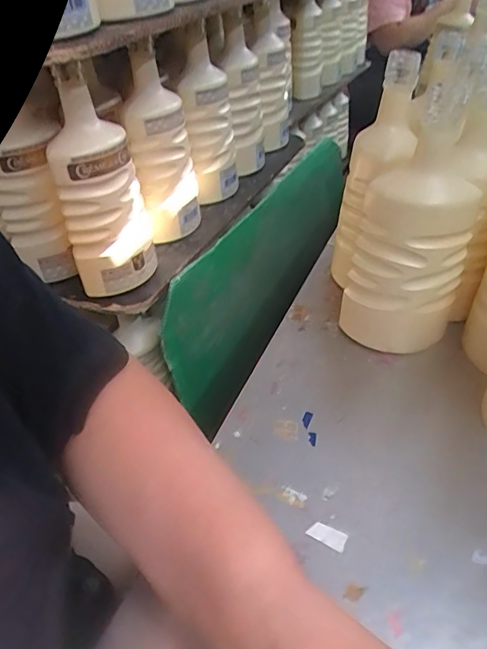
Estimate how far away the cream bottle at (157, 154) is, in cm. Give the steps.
Opposite edges: (138, 42), (178, 240)
Real span ≈ 24.7 cm
Apparent span = sqrt((178 - 138)^2 + (240 - 42)^2) = 202 px
Focal length ≈ 500 px
Depth = focal length * real span / apparent span = 500 * 24.7 / 202 = 61.1 cm
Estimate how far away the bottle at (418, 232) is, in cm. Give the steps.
Opposite edges: (453, 79), (380, 351)
Real span ≈ 26.5 cm
Apparent span = sqrt((453 - 380)^2 + (351 - 79)^2) = 282 px
Depth = focal length * real span / apparent span = 500 * 26.5 / 282 = 47.0 cm
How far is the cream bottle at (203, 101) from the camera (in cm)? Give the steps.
Opposite edges: (190, 25), (224, 200)
Real span ≈ 24.7 cm
Apparent span = sqrt((224 - 190)^2 + (200 - 25)^2) = 178 px
Depth = focal length * real span / apparent span = 500 * 24.7 / 178 = 69.4 cm
